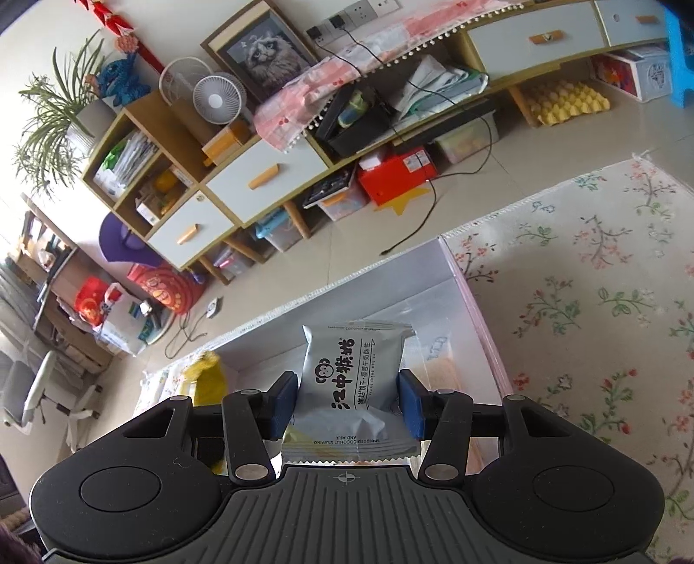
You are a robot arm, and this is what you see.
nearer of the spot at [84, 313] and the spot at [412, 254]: The spot at [412, 254].
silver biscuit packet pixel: [351, 382]
